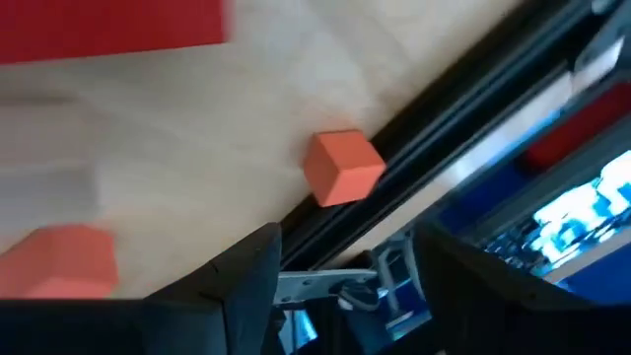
Prompt: If you tore the picture into two strips with a vertical tear separating the red block @ <57, 265> from the small orange cube @ <345, 166>, which strip would the red block @ <57, 265> be on, the left or right strip?
Response: left

Prompt: If the small orange cube @ <345, 166> shifted slightly right in the frame, would the horizontal distance between the small orange cube @ <345, 166> and the red block @ <57, 265> shrink?
Response: no

